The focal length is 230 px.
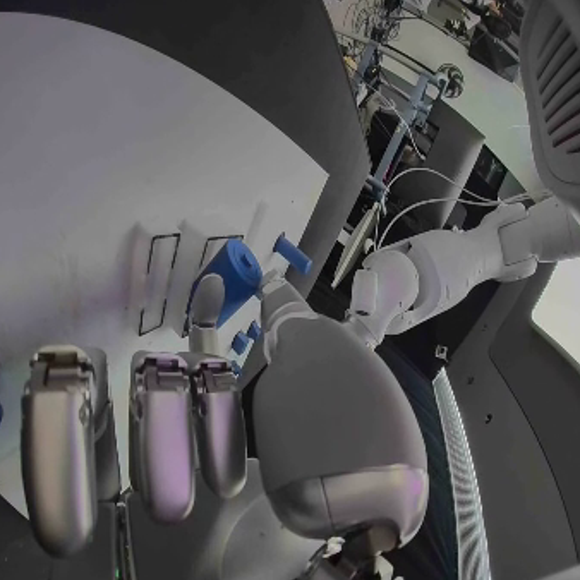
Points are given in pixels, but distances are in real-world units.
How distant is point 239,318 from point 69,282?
214 millimetres

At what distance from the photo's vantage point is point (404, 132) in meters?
1.225

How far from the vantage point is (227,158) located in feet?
0.446

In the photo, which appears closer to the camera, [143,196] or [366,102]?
[143,196]

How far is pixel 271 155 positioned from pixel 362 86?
1540 mm

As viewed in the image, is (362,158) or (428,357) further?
(428,357)

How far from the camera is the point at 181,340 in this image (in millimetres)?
184

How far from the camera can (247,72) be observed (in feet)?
0.384

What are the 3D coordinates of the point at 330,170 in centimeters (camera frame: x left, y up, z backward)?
(-6.3, 14.2, -33.4)

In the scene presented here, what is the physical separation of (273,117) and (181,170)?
0.086 metres

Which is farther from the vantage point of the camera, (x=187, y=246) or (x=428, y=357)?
(x=428, y=357)

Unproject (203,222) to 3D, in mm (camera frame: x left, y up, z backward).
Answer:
(55, 37, -143)

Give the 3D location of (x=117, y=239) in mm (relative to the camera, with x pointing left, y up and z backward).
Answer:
(80, 22, -89)

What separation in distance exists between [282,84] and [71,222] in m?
0.153

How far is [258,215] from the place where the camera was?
201 mm

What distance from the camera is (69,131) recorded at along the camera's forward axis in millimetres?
50

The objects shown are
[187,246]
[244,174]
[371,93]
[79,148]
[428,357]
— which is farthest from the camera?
[428,357]

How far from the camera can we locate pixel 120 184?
0.080m

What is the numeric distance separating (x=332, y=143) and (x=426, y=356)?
123.51 inches

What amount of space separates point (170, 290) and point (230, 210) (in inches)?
2.66

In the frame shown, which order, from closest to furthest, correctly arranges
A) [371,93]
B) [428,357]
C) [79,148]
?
[79,148], [371,93], [428,357]

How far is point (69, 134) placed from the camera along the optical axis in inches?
1.99

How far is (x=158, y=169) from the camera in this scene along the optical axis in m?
0.095
